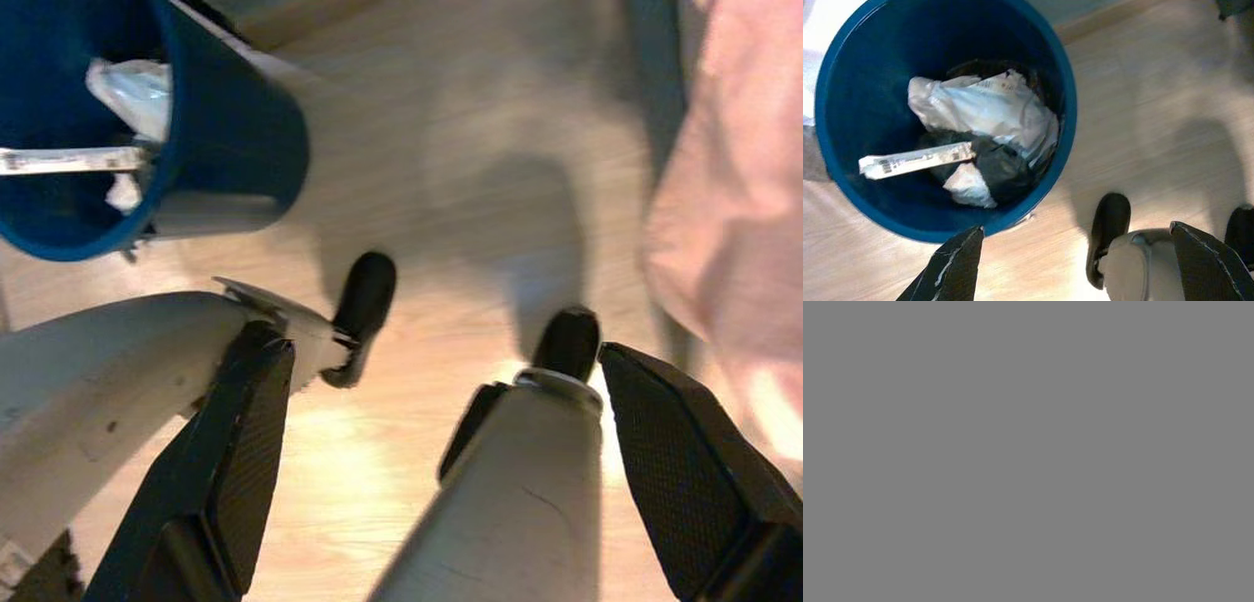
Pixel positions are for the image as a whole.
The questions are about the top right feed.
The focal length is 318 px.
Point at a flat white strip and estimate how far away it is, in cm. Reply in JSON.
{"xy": [916, 160], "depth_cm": 40.0}
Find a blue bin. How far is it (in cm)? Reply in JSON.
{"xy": [881, 209], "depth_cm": 36.0}
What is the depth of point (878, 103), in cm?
43.7
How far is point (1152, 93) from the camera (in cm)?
61.9
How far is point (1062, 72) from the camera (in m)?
0.350
